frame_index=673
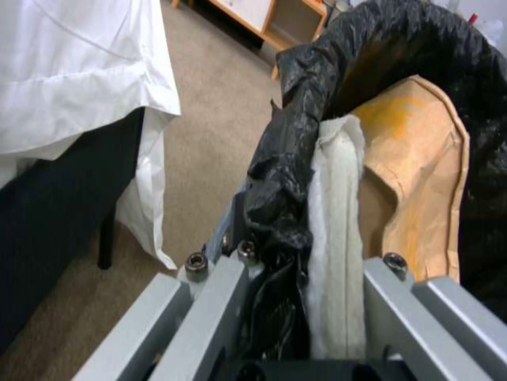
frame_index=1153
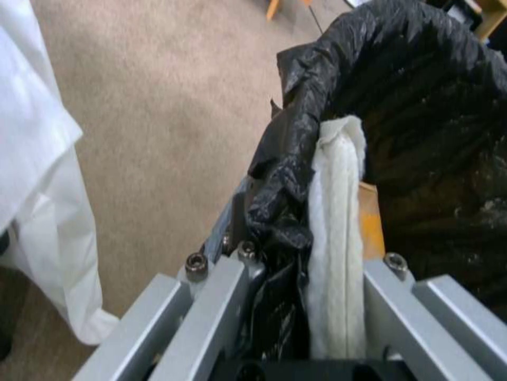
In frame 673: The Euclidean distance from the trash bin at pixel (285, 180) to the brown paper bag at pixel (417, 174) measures 6.8 centimetres.
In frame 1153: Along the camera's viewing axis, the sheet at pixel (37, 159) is 13.8 centimetres out.
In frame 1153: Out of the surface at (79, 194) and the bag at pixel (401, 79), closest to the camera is the bag at pixel (401, 79).
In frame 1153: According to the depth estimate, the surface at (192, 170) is 62.8 centimetres from the camera.
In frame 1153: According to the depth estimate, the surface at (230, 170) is 68.7 centimetres from the camera.
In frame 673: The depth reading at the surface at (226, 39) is 165.2 centimetres.
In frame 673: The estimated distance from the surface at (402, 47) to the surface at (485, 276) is 13.9 centimetres.
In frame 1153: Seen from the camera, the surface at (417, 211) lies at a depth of 21.6 centimetres.
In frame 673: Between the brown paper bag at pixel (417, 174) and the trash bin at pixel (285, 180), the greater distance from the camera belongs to the brown paper bag.
